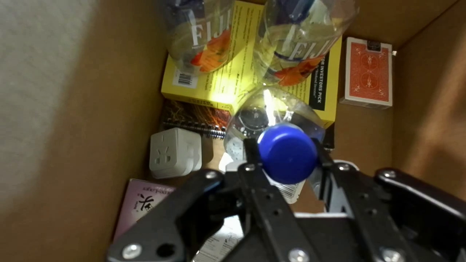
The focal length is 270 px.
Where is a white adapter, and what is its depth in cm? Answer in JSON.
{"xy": [175, 153], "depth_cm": 27.2}
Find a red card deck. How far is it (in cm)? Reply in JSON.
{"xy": [368, 73], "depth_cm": 34.8}
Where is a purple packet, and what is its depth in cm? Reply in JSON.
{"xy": [142, 203], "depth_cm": 25.7}
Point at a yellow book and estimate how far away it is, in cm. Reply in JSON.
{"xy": [218, 87], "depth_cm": 30.9}
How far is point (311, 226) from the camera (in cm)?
9.2
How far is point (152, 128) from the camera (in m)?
0.315
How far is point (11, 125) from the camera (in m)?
0.117
